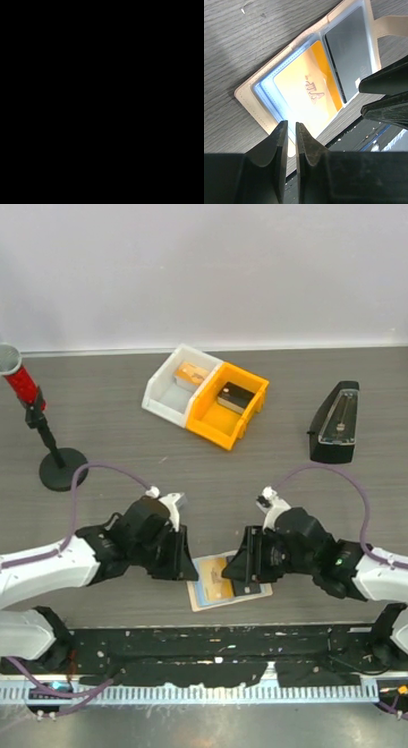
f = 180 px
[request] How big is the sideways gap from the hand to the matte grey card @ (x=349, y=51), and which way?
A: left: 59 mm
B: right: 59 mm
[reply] B: right: 59 mm
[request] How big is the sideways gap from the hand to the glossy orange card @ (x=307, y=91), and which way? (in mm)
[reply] right: 15 mm
